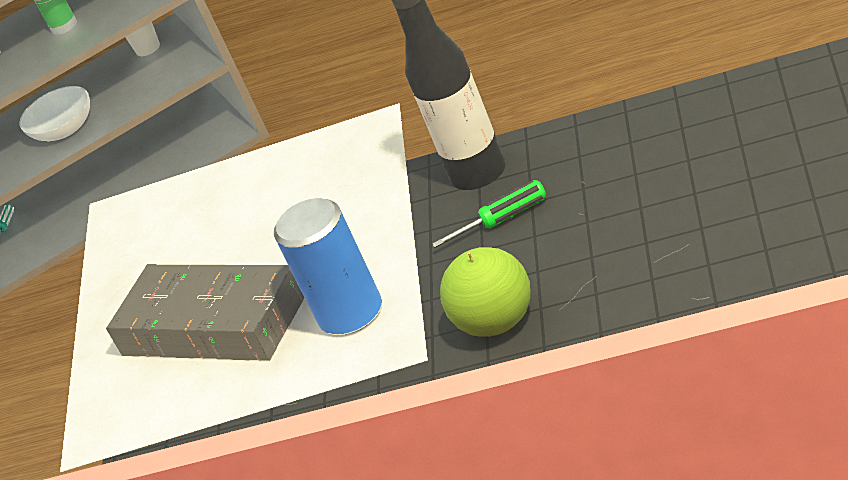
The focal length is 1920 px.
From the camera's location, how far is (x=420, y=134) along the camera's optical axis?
338.5 cm

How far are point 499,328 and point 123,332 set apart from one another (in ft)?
1.298

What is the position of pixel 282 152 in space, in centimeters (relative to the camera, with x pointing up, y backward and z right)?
(9.5, -208.5, -15.4)

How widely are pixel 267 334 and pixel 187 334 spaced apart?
81mm

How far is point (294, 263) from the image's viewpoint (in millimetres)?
1763

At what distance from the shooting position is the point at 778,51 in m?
3.221

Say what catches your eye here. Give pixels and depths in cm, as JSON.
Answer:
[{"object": "can", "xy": [328, 266], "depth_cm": 176.0}]

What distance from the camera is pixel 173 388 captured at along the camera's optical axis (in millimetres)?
1841

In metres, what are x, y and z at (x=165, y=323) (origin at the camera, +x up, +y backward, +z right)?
(-0.081, -1.855, -0.250)

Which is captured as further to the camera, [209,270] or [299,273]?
[209,270]

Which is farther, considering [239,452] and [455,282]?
[455,282]

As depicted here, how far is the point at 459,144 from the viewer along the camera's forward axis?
6.188 feet

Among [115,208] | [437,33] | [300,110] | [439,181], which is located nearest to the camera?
[437,33]

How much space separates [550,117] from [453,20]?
42.7 centimetres

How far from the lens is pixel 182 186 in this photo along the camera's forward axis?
2.100 meters

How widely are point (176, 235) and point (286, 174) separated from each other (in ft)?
0.438

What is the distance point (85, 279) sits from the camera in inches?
79.81

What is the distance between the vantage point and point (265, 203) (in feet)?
6.637
